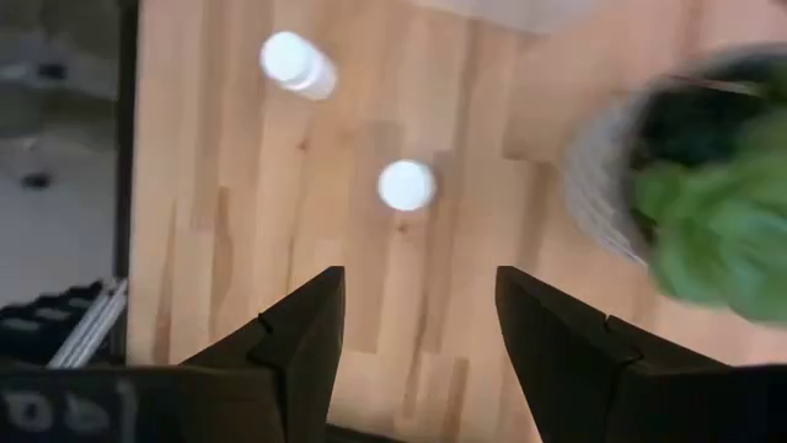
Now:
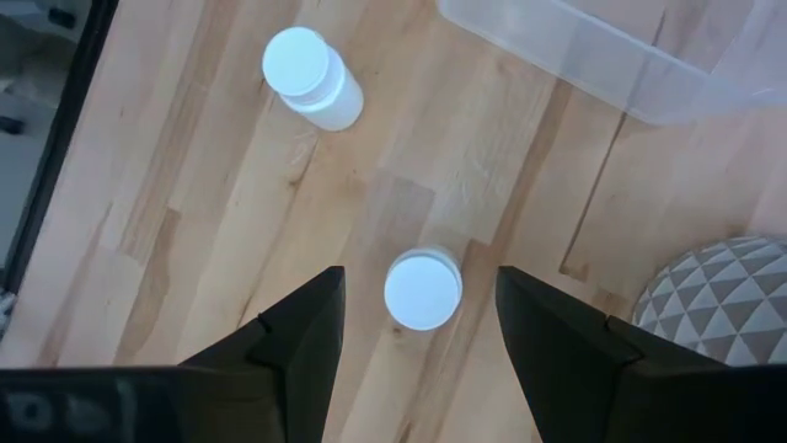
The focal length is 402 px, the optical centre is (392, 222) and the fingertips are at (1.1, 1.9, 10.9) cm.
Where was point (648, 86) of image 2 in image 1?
[534, 8]
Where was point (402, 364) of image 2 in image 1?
[412, 252]
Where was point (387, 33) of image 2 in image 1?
[342, 17]
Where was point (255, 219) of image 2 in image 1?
[281, 179]
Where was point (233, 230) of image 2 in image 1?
[268, 191]
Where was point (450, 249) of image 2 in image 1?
[423, 162]
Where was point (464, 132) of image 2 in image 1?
[413, 76]
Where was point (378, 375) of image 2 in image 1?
[396, 270]
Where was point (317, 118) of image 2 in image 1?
[307, 92]
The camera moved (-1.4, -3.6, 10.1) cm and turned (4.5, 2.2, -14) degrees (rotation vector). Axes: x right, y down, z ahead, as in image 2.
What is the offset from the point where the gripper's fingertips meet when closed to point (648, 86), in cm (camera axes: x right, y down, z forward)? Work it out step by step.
Match in image 1: (534, 8)
Lens distortion: small
Without the rotation = (534, 8) rotated by (-4.5, -2.2, 14) degrees = (554, 86)
Parallax in x = 554 - 648 = -94 px
Pixels from centre = 554 - 392 = 162 px
Depth = (focal length * move right - pixels from centre * move ahead) / parallax = (402 * (-1.4) - 162 * 10.1) / (-94) = (-562.8 - 1636.2) / (-94) = -2199 / (-94) = 23.4 cm
Right of the camera: about 15.1 cm
Down from the camera: about -8.0 cm
Offset = (right, down, depth) - fingertips = (15.1, -8.0, 23.4) - (1.1, 1.9, 10.9) = (14.0, -9.9, 12.5) cm
Is that point where the fingertips would close? no
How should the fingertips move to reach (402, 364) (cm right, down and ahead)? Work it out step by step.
Match in image 1: (412, 252)
Lens distortion: small
Without the rotation = (412, 252) rotated by (-4.5, -2.2, 14) degrees = (385, 286)
Parallax in y = 286 - 364 = -78 px
Pixels from centre = 286 - 222 = 64 px
Depth = (focal length * move down - pixels from centre * move ahead) / parallax = (402 * (-3.6) - 64 * 10.1) / (-78) = (-1447.2 - 646.4) / (-78) = -2093.6 / (-78) = 26.8 cm
Right of the camera = (x - centre x) * depth / focal length = (402 - 392) * 26.8 / 402 = 0.7 cm
Down from the camera = (y - centre y) * depth / focal length = (364 - 222) * 26.8 / 402 = 9.5 cm
Offset = (right, down, depth) - fingertips = (0.7, 9.5, 26.8) - (1.1, 1.9, 10.9) = (-0.4, 7.6, 15.9) cm
Is that point where the fingertips would close? no
